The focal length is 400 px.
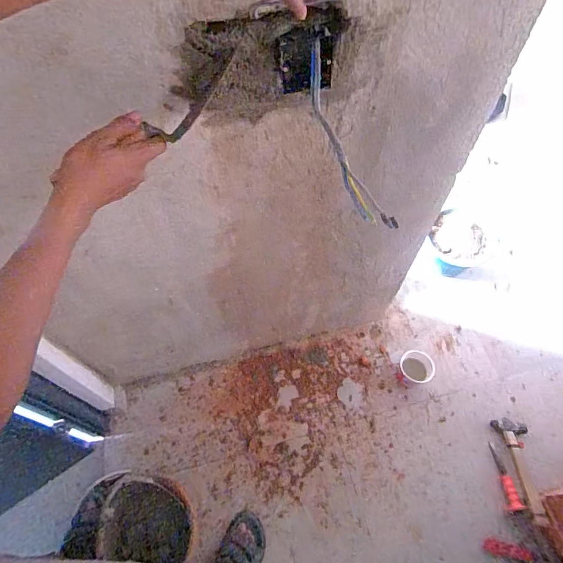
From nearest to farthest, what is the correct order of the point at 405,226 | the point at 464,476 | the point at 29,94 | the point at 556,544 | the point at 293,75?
the point at 29,94
the point at 293,75
the point at 405,226
the point at 556,544
the point at 464,476

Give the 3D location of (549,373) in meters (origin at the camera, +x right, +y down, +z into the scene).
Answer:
(0.878, 0.301, 1.311)

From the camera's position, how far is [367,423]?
1283 millimetres

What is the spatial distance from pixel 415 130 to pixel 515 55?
164 millimetres

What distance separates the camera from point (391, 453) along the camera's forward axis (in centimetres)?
123.7

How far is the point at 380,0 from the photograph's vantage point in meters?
0.484

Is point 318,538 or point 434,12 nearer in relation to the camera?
point 434,12

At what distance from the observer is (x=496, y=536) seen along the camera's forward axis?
109.7cm

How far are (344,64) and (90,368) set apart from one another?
0.986 metres

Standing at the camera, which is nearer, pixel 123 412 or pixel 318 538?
pixel 318 538

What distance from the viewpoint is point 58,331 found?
2.962ft

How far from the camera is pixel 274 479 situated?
120.6 cm

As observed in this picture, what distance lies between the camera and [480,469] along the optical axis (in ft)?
3.900

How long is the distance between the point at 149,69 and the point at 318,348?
1.091 m

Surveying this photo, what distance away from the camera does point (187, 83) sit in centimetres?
51.1

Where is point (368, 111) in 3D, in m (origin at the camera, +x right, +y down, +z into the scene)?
(0.134, -0.262, 0.616)

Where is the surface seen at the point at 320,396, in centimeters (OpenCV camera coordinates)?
(12.9, 38.2, 132.8)

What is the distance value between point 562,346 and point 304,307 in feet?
3.865

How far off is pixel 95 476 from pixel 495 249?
156.0 centimetres

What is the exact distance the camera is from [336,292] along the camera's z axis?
111.8 cm

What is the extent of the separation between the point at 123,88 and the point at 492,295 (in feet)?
4.629

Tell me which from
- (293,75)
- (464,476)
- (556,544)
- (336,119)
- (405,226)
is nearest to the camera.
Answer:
(293,75)
